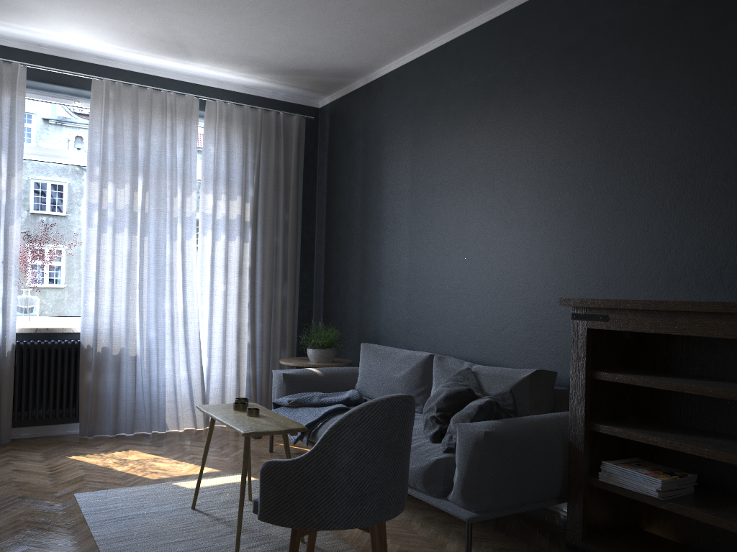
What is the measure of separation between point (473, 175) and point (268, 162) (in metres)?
2.21

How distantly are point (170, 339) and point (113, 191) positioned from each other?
1259 millimetres

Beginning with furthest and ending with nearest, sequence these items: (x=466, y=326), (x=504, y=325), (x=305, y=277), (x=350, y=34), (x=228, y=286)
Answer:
(x=305, y=277) > (x=228, y=286) > (x=350, y=34) > (x=466, y=326) > (x=504, y=325)

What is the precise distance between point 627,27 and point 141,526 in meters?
3.45

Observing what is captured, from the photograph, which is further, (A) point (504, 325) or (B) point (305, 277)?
(B) point (305, 277)

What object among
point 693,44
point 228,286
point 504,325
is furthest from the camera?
point 228,286

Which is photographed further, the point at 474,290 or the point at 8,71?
the point at 8,71

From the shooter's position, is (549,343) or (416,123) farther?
(416,123)

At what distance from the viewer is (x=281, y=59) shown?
5038 millimetres

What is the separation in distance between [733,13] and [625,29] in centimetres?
55

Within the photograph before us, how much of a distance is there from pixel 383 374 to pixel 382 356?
0.18 metres

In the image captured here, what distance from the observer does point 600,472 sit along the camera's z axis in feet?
9.63

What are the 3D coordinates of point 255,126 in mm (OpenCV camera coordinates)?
(-999, -1406, 5624)

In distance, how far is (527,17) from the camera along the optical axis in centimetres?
382

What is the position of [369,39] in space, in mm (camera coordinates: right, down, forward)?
(8, -1779, 4589)

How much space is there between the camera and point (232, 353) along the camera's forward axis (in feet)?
18.1

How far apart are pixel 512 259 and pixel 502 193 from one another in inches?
16.6

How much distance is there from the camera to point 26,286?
4.89 metres

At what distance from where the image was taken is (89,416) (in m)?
4.89

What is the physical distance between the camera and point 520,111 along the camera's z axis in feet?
12.6

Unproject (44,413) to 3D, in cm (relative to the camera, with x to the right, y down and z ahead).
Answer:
(-243, 96, 478)

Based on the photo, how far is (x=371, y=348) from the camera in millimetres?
4623

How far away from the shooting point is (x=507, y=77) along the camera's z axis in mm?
3948
